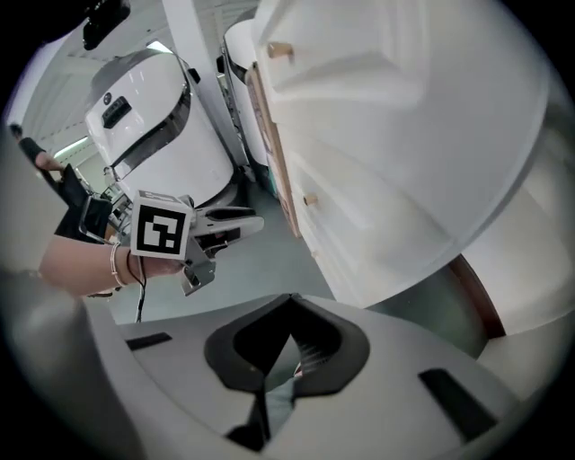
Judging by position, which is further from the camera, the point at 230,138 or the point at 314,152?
the point at 230,138

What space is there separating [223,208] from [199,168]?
0.512m

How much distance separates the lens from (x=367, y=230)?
0.460 feet

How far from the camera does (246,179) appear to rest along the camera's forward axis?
1.155m

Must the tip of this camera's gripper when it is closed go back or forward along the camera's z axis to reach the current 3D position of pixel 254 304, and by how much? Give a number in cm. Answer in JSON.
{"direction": "back", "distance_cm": 2.0}

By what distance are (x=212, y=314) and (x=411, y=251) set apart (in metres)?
0.152

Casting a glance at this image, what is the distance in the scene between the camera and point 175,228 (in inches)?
4.96

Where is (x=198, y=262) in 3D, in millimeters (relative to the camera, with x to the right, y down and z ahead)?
(-127, 43, 163)

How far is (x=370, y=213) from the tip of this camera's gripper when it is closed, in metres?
0.114

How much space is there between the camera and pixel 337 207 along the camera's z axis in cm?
19.2

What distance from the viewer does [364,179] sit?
0.113 meters

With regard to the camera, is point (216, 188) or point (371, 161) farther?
point (216, 188)

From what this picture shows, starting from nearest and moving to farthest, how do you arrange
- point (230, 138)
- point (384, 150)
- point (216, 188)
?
point (384, 150), point (216, 188), point (230, 138)

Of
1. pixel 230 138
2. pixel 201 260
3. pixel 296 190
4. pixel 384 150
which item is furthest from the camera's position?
pixel 230 138

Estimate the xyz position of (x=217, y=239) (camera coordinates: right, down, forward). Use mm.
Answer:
(-107, 12, 186)

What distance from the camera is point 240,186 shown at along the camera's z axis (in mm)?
864

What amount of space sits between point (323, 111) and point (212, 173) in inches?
27.46

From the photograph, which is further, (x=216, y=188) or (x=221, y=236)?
(x=216, y=188)

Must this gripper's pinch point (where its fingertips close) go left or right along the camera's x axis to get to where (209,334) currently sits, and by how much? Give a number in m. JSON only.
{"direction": "left", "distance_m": 0.032}

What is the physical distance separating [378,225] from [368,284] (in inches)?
4.21

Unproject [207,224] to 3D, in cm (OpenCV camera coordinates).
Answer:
(-11.9, -1.0, 17.8)

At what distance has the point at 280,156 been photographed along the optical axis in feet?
1.214

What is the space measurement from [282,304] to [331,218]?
17.5 centimetres

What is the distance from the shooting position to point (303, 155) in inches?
8.96

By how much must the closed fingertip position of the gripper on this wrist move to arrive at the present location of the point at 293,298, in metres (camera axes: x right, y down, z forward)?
(0.009, -0.002, -0.011)

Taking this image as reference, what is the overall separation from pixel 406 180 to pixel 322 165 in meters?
0.135

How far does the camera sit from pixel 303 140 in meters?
0.198
